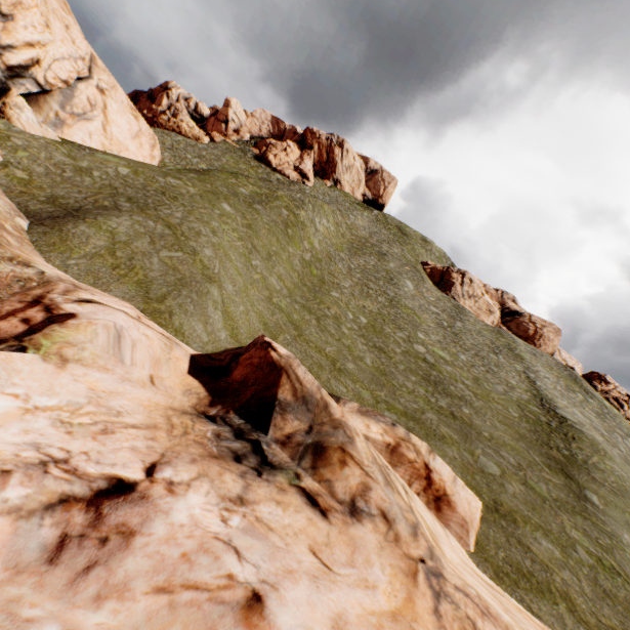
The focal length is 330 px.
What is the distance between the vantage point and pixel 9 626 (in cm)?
295

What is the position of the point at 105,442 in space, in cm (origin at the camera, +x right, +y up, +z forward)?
(-389, -235, 600)

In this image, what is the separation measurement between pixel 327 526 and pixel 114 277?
38.3 ft

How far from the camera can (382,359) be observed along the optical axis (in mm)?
24229

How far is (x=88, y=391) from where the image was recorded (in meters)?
7.07

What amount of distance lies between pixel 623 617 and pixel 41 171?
30942 mm

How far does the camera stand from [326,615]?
164 inches

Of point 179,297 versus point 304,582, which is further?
point 179,297

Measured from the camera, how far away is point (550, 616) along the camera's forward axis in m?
10.3

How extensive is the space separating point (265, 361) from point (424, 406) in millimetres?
13534

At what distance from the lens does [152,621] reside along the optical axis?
347 cm

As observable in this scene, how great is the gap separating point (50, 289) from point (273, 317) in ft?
37.9

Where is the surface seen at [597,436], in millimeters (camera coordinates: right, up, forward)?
(22588, -9734, 26360)

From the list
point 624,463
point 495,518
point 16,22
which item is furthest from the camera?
point 624,463

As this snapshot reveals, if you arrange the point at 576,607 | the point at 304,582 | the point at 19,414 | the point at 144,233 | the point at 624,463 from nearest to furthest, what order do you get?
the point at 304,582, the point at 19,414, the point at 576,607, the point at 144,233, the point at 624,463

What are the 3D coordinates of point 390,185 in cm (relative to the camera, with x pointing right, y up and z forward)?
(1843, 3148, 8042)

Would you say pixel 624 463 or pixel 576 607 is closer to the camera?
pixel 576 607

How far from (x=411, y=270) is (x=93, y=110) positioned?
143 ft

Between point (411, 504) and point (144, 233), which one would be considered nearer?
point (411, 504)

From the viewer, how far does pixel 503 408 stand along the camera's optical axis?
25342mm

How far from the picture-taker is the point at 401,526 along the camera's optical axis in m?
7.18

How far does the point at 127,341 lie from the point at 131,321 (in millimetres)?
866

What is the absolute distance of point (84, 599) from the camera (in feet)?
11.8
